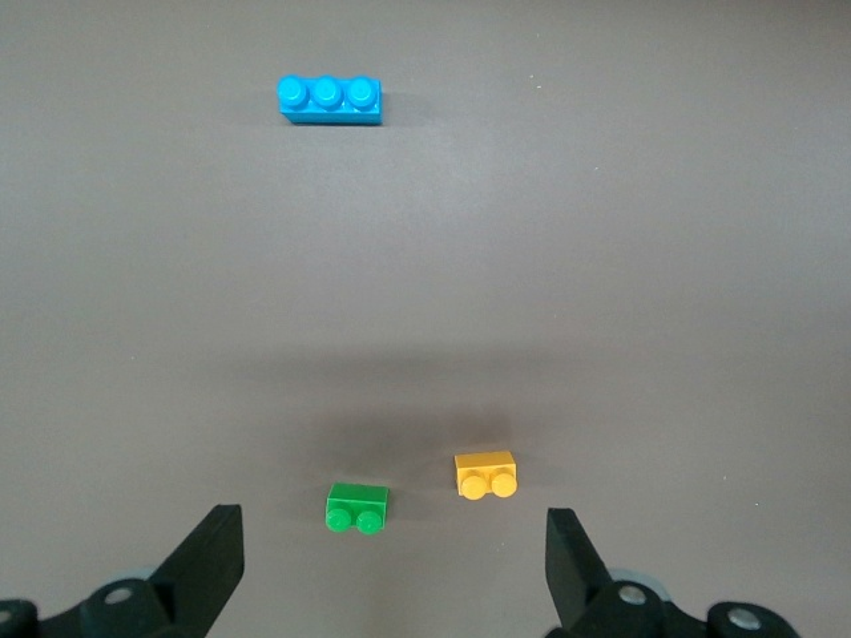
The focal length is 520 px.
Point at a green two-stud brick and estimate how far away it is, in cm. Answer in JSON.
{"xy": [357, 505], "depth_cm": 54.1}
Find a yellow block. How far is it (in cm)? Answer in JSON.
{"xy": [486, 473], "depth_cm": 54.2}
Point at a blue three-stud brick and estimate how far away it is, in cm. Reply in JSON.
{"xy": [330, 100], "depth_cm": 47.3}
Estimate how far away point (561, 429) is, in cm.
57.8
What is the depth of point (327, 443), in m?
0.573
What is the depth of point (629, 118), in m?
0.527
